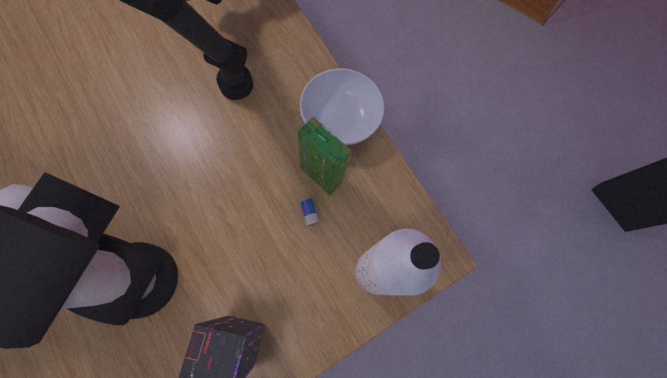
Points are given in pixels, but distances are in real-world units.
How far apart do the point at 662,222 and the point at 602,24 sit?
3.741ft

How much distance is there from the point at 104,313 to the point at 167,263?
0.453 feet

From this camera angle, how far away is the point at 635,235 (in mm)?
1632

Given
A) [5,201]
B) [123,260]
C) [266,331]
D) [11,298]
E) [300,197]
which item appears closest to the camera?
[11,298]

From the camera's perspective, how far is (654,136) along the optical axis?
1.780 meters

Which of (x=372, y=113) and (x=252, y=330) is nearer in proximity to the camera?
(x=252, y=330)

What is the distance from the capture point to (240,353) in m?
0.470

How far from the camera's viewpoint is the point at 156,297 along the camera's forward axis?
2.097 feet

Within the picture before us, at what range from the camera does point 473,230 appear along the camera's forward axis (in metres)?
1.593

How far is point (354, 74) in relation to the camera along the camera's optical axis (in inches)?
30.33

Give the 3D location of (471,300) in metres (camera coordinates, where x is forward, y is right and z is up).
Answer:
(1.510, 0.574, -0.463)

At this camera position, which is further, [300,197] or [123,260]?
[300,197]

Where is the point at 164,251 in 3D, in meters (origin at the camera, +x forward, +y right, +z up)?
(0.675, -0.314, -0.116)

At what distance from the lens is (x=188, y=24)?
1.711 feet

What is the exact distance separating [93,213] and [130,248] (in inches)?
3.50

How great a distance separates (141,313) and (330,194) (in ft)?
1.315

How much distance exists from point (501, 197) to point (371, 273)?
131.9cm

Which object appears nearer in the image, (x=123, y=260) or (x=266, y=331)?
(x=123, y=260)

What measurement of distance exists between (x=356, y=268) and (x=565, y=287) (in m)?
1.304

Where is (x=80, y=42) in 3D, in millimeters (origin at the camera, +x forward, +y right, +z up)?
(808, -563, 327)

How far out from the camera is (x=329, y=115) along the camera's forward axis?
79.2 cm

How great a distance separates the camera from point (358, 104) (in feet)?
2.621

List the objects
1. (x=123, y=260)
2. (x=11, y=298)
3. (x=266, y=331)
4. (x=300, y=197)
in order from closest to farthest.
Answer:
(x=11, y=298)
(x=123, y=260)
(x=266, y=331)
(x=300, y=197)
